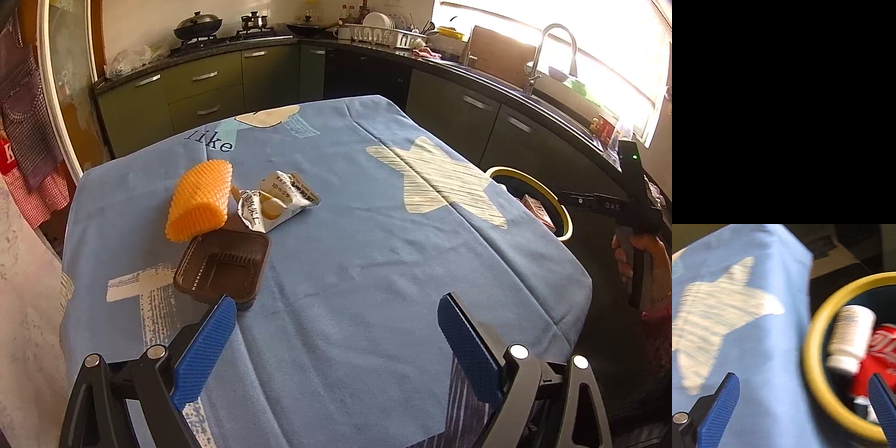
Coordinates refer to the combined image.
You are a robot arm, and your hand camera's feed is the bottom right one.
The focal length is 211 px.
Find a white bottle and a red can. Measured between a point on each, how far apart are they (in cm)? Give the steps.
White bottle: at (851, 338), depth ≈ 25.1 cm
Red can: at (887, 359), depth ≈ 24.8 cm
Difference in the image plane ≈ 5.5 cm
Depth difference = 25.1 - 24.8 = 0.3 cm
Straight-line distance = √(difference in the image plane² + depth difference²) = √(5.5² + 0.3²) = 5.5 cm
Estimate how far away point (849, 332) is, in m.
0.255
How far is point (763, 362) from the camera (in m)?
0.189
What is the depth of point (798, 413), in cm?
17.4
